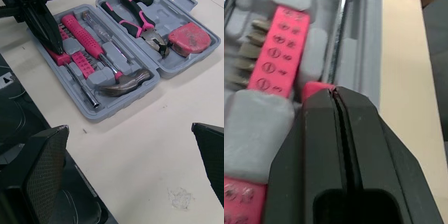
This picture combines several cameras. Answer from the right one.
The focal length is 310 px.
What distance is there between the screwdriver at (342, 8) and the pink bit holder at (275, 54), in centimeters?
5 cm
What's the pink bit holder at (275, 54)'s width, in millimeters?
16 mm
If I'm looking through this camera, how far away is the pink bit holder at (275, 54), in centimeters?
12 cm
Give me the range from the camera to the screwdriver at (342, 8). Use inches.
6 in
